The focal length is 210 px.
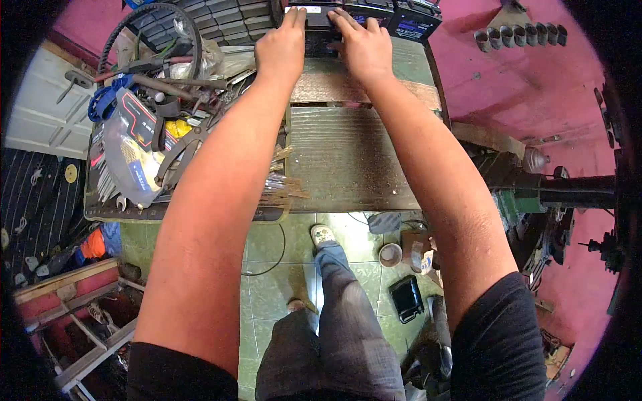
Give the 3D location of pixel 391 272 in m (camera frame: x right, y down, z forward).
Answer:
(0.468, 0.437, 1.149)

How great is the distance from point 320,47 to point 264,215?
1.118 feet

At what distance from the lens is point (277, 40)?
23.5cm

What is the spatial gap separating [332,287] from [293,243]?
1.417ft

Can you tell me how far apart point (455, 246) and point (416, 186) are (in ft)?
0.30

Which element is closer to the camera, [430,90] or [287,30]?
[287,30]

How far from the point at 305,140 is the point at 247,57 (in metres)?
0.22

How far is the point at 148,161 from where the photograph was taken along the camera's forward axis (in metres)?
0.29

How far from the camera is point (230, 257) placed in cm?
17.3

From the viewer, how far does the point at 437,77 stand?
0.37m

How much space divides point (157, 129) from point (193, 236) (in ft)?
0.86

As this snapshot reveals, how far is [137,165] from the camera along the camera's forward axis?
0.28 metres

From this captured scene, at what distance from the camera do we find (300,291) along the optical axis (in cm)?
115.2

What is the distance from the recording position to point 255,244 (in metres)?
1.12

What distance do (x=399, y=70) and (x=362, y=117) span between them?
165mm

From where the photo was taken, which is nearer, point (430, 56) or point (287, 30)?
point (287, 30)

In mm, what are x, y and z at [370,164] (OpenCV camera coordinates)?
(105, -70, 379)

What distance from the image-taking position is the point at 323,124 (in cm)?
37.4

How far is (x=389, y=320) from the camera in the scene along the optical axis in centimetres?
115.2

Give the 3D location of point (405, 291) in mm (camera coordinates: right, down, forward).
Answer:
(564, 566, 1124)

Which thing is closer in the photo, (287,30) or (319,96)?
(287,30)
